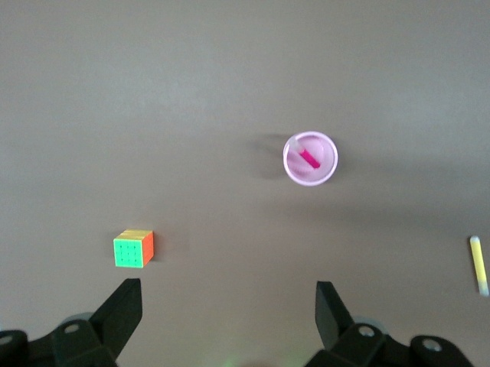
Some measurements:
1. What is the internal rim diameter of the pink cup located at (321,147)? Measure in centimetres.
8.3
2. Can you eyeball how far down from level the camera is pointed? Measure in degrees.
78
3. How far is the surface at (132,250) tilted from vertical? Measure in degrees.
89
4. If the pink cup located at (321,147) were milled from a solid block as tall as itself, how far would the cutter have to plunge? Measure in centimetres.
8.8
